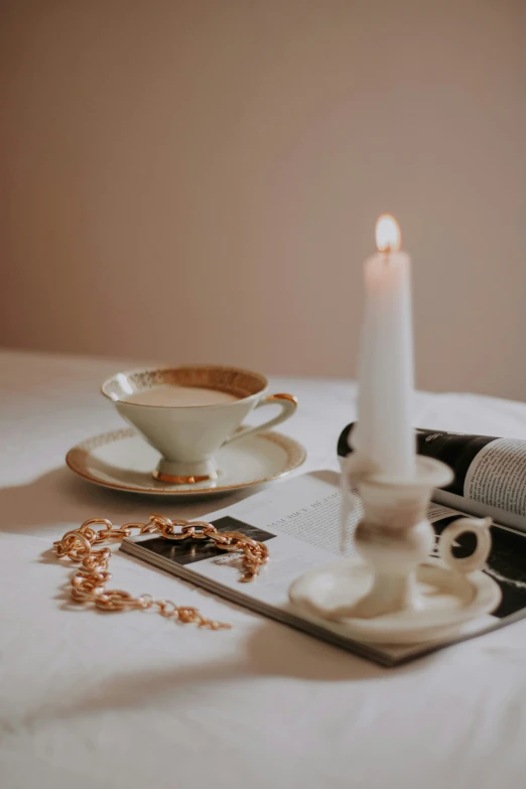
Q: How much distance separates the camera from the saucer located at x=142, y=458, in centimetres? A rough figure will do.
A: 97cm
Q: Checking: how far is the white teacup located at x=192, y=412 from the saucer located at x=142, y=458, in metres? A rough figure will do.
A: 0.11m
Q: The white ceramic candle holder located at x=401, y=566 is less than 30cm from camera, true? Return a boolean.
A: False
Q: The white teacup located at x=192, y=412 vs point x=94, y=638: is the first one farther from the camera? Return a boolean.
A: True
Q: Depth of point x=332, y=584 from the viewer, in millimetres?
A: 690mm
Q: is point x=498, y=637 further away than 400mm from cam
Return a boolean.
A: True
